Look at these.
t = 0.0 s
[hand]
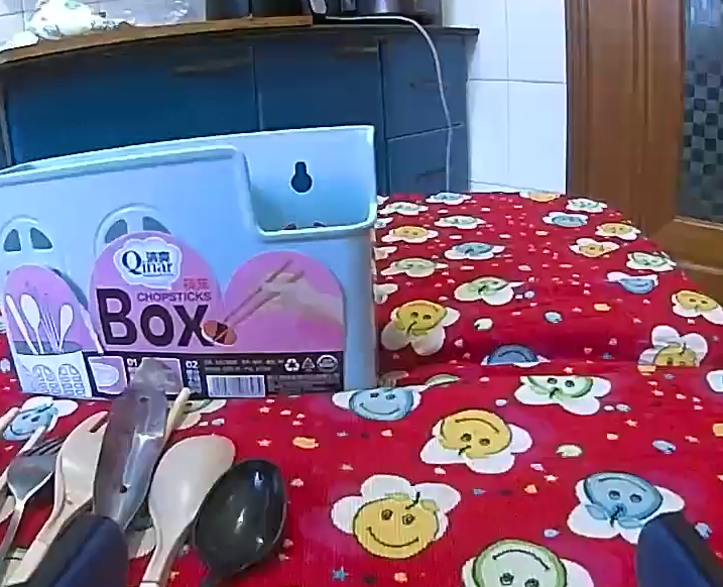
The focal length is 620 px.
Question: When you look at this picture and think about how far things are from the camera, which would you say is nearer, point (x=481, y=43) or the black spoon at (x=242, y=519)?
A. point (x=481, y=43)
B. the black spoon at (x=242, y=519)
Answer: B

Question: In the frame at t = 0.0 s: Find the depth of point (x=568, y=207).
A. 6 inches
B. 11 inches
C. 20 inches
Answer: C

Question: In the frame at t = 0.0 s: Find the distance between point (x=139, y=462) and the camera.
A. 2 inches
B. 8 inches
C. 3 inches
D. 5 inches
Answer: B

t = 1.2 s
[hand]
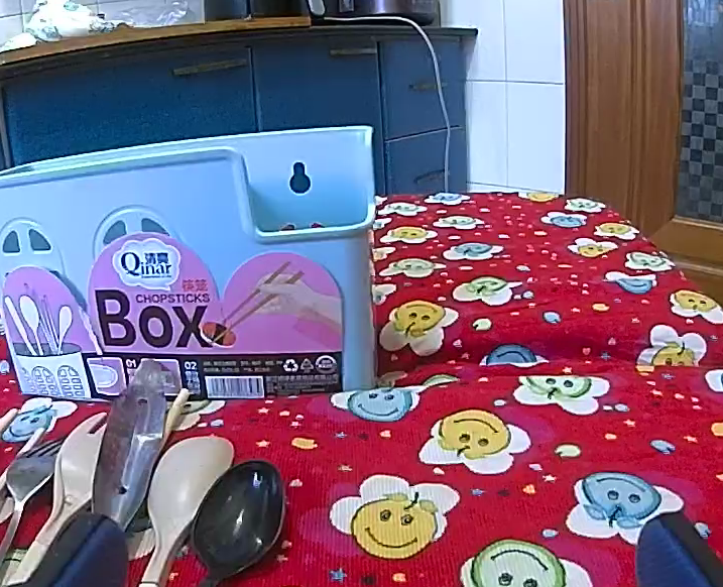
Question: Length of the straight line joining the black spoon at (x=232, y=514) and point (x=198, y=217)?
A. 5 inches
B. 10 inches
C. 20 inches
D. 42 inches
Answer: A

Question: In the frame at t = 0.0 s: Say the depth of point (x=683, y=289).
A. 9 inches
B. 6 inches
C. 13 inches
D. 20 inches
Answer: C

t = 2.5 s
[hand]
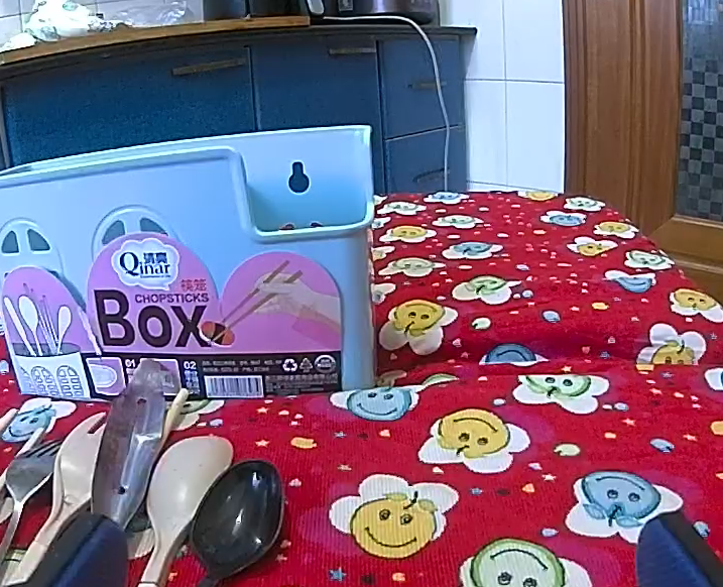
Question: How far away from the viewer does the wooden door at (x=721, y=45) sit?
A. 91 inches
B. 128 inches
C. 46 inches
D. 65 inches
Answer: C

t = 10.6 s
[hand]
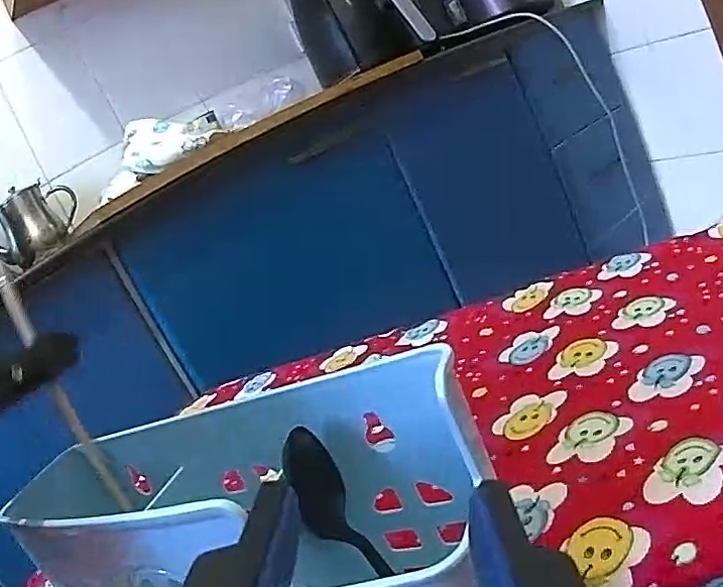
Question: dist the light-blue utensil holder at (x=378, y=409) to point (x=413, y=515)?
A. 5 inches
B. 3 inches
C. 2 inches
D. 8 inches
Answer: C

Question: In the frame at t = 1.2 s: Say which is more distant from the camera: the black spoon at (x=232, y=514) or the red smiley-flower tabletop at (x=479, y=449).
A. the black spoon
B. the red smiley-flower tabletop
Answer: B

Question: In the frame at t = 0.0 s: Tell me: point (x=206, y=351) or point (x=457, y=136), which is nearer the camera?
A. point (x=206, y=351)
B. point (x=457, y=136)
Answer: A

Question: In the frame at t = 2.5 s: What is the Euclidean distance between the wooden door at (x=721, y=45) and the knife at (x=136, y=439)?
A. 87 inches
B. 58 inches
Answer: B

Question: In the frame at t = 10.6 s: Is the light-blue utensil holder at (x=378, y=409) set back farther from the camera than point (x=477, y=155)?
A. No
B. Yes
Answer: A

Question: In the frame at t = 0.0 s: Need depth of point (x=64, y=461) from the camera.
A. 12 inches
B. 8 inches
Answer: B

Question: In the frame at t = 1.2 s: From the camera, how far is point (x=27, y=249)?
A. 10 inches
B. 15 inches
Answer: A

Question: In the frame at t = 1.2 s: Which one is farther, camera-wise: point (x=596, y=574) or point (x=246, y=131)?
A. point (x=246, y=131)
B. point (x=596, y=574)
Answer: A

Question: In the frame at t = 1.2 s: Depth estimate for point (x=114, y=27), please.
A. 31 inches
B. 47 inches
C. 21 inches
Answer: A

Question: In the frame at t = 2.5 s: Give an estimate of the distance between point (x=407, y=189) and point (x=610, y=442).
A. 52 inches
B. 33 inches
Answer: A

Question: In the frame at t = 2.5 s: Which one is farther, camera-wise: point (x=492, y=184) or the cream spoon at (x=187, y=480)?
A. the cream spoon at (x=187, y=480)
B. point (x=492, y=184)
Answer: B

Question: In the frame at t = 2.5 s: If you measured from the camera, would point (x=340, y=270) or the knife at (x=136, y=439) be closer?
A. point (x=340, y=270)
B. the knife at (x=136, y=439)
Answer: B

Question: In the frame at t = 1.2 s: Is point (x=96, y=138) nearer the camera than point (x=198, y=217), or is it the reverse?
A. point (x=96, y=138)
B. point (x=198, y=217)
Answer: B

